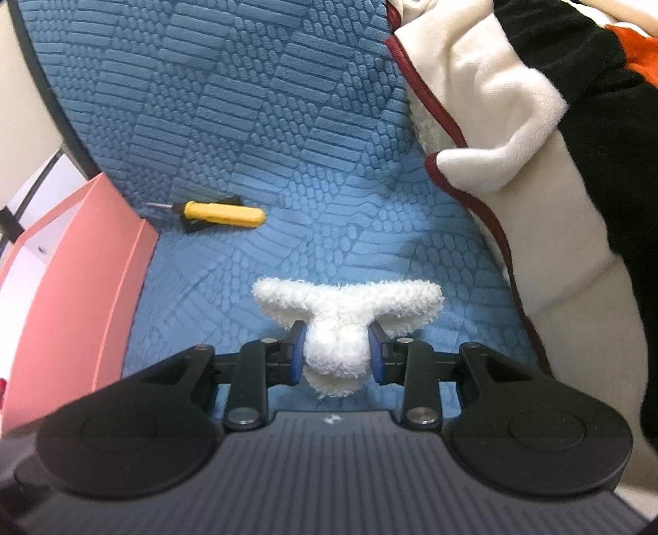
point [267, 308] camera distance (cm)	16
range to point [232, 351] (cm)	23
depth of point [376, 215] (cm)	28
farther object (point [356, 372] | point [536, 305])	point [536, 305]
